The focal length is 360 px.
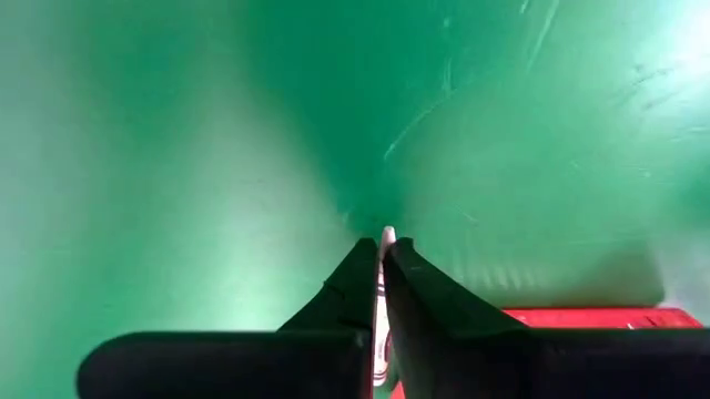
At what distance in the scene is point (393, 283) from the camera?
0.090 m

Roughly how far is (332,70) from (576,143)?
73 mm

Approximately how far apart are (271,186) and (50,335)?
10.3cm

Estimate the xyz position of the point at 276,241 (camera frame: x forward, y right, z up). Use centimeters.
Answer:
(11.1, -2.3, -1.4)

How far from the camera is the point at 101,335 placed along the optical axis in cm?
12.9

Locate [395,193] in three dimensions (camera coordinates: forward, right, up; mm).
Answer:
(105, 12, 1)

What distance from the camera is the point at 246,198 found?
0.325ft

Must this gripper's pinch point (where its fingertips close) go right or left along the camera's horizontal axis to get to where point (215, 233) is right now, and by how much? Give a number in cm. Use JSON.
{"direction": "left", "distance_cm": 5.1}

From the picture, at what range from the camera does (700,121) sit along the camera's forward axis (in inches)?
4.07

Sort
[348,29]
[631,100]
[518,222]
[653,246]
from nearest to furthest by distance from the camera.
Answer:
[348,29] < [631,100] < [518,222] < [653,246]

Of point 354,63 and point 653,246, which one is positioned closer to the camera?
point 354,63

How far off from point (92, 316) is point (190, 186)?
70 millimetres

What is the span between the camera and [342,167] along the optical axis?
0.317ft

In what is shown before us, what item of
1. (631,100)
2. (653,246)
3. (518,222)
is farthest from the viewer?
(653,246)

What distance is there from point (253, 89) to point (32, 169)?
57 mm

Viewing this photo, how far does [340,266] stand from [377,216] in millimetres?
30

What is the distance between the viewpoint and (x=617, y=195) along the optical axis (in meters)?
0.119

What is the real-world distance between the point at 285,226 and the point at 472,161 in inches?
2.25

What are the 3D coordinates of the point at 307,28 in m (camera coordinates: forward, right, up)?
(0.073, -0.009, 0.035)

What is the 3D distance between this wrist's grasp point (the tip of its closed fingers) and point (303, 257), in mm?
28

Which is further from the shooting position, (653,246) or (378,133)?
(653,246)

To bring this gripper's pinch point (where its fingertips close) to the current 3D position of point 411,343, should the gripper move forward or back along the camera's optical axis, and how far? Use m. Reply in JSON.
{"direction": "back", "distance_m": 0.031}

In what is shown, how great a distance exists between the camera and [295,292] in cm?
12.8

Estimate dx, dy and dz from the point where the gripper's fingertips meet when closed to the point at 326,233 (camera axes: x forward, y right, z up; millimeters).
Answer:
(2, -19, 7)

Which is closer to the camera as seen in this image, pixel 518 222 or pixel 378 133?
pixel 378 133

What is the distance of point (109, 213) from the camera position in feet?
0.314

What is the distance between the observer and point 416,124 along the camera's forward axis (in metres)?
0.091
